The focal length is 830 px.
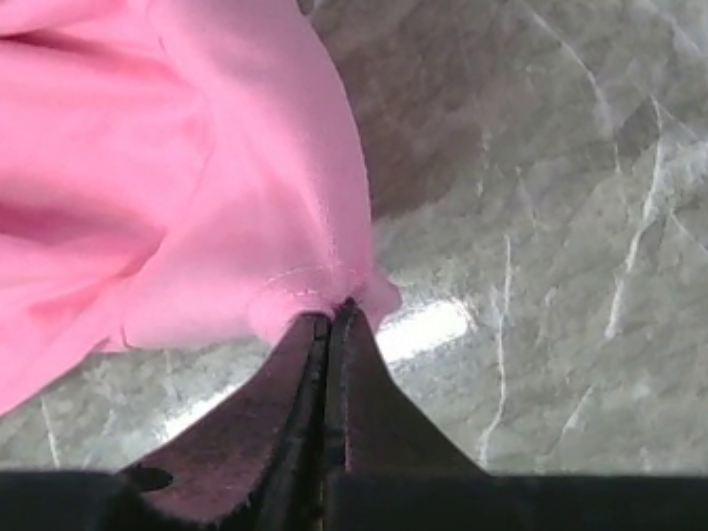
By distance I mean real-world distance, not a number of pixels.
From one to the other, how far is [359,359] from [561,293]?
236 millimetres

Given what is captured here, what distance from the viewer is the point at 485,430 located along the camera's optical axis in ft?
1.186

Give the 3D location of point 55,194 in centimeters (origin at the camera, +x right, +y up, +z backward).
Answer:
(-13.2, 3.1, -36.6)

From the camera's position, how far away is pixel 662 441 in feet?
1.125

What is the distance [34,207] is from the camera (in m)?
0.371

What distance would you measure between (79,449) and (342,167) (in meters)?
0.280

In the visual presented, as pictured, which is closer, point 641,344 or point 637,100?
point 637,100

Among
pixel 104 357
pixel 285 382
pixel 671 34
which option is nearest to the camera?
pixel 285 382

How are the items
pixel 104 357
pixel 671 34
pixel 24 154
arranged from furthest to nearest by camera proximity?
1. pixel 104 357
2. pixel 24 154
3. pixel 671 34

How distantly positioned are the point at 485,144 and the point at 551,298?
68 mm

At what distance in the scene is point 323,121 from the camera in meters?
0.215

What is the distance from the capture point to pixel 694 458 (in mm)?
342

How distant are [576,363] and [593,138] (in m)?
0.093

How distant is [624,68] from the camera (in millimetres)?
303

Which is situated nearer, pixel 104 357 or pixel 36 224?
pixel 36 224

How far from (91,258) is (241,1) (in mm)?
145

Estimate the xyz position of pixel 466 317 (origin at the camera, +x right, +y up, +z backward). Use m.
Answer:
(0.047, -0.021, -0.348)

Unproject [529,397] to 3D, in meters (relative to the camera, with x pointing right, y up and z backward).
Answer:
(0.074, -0.055, -0.352)

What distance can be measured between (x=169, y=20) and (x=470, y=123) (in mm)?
121

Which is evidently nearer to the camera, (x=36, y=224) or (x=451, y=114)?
(x=451, y=114)

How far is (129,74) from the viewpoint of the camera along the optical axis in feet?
1.078

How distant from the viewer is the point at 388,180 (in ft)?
1.114

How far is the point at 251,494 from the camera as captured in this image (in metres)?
0.070
